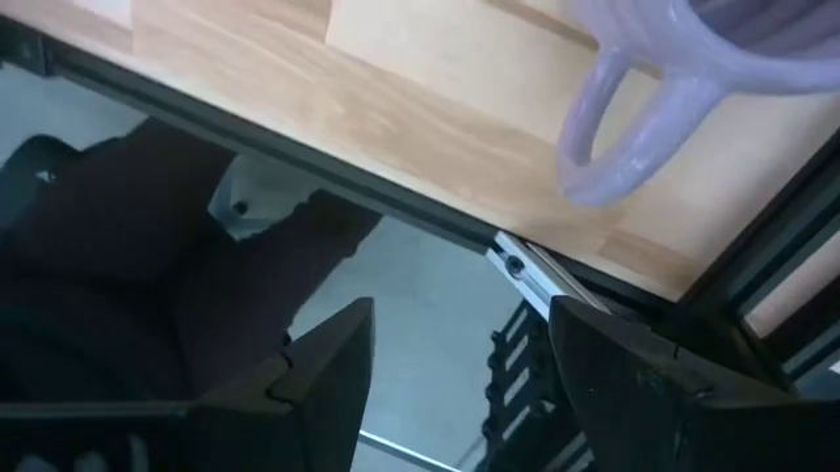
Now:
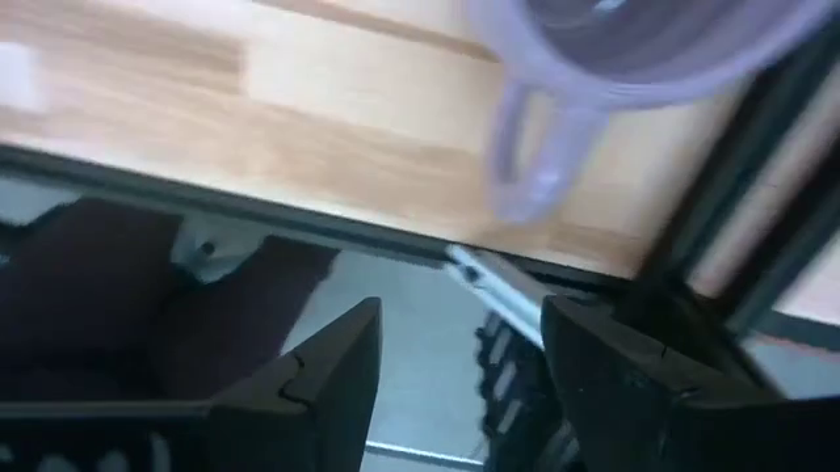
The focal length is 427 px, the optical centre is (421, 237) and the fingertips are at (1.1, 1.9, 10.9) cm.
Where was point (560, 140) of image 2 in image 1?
[664, 116]
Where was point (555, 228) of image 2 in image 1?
[611, 234]
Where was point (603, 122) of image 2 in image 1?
[714, 105]
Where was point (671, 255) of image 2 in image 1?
[728, 283]
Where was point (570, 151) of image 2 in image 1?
[670, 132]
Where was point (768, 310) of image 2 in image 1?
[826, 364]
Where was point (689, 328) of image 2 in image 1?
[738, 359]
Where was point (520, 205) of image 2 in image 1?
[593, 188]
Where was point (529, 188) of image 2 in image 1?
[608, 171]
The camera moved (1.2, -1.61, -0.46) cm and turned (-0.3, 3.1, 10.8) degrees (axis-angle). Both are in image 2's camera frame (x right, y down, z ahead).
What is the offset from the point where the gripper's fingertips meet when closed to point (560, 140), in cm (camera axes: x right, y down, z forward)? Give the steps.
Match in image 1: (664, 116)
Lens distortion: small
With the camera's turn undone = (664, 116) rotated by (0.3, -3.1, -10.8) degrees = (609, 77)
Disparity in y = 77 - 140 = -63 px
Pixels from centre = 77 - 237 = -160 px
Depth = (focal length * move down - pixels from centre * move ahead) / disparity = (427 * (-1.61) - (-160) * (-0.46)) / (-63) = (-687.47 - 73.6) / (-63) = -761.07 / (-63) = 12.1 cm
Right of the camera = (x - centre x) * depth / focal length = (560 - 421) * 12.1 / 427 = 3.9 cm
Down from the camera = (y - centre y) * depth / focal length = (140 - 237) * 12.1 / 427 = -2.7 cm
Offset = (right, down, depth) - fingertips = (3.9, -2.7, 12.1) - (1.1, 1.9, 10.9) = (2.8, -4.6, 1.2) cm
Would the fingertips close on that exact spot? no
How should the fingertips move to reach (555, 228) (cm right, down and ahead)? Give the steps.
Match in image 1: (611, 234)
Lens distortion: small
With the camera's turn undone = (611, 234) rotated by (0.3, -3.1, -10.8) degrees = (580, 199)
Disparity in y = 199 - 228 = -29 px
Pixels from centre = 199 - 237 = -38 px
Depth = (focal length * move down - pixels from centre * move ahead) / disparity = (427 * (-1.61) - (-38) * (-0.46)) / (-29) = (-687.47 - 17.48) / (-29) = -704.95 / (-29) = 24.3 cm
Right of the camera = (x - centre x) * depth / focal length = (555 - 421) * 24.3 / 427 = 7.6 cm
Down from the camera = (y - centre y) * depth / focal length = (228 - 237) * 24.3 / 427 = -0.5 cm
Offset = (right, down, depth) - fingertips = (7.6, -0.5, 24.3) - (1.1, 1.9, 10.9) = (6.5, -2.4, 13.4) cm
Would the fingertips close on that exact spot? no
